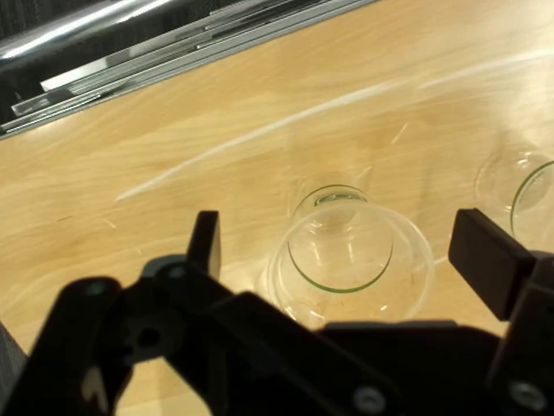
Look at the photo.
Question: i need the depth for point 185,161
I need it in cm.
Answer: 33.0 cm

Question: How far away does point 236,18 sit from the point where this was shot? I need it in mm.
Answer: 308 mm

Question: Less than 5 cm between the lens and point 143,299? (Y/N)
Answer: N

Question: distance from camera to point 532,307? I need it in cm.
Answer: 8.8 cm

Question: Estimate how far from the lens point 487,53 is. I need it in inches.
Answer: 11.7 in

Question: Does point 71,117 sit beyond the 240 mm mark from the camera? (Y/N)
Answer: Y

